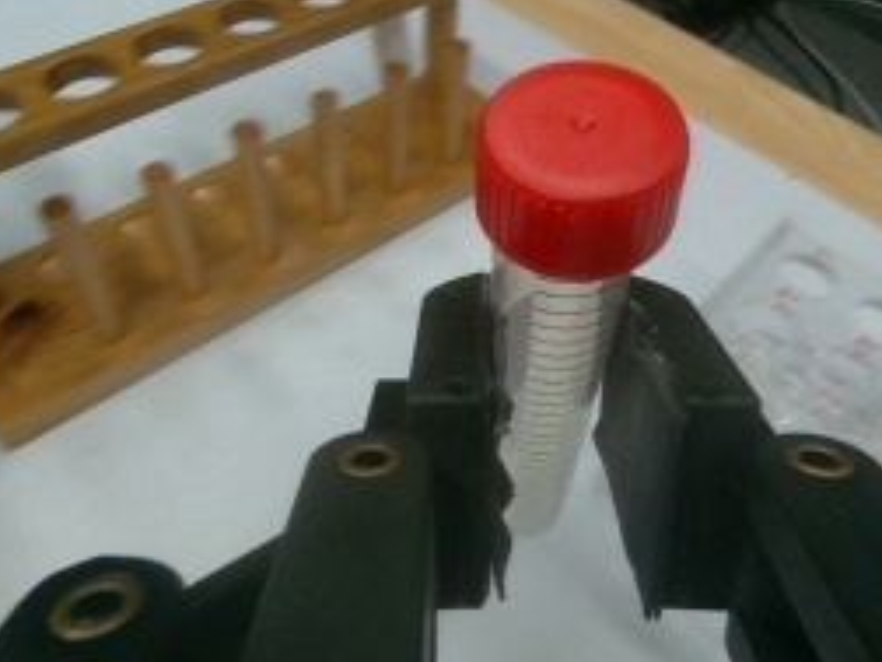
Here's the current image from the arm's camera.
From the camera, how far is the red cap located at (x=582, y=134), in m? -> I'd estimate 0.059 meters.
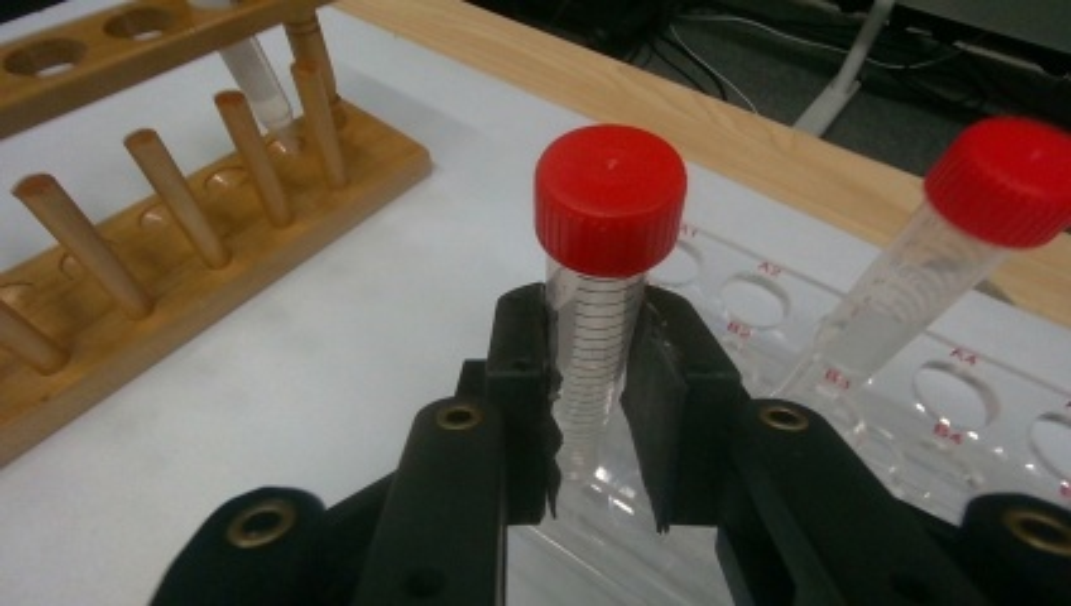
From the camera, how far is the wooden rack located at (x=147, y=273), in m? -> I'd estimate 0.208 meters.
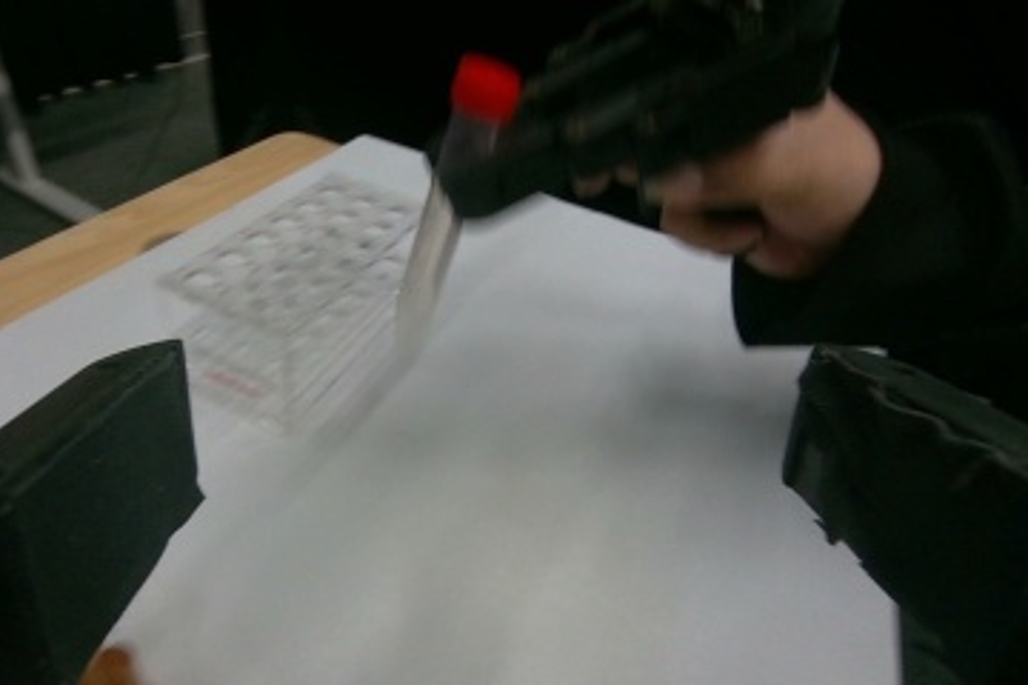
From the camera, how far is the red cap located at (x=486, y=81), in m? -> I'd estimate 0.197 meters.
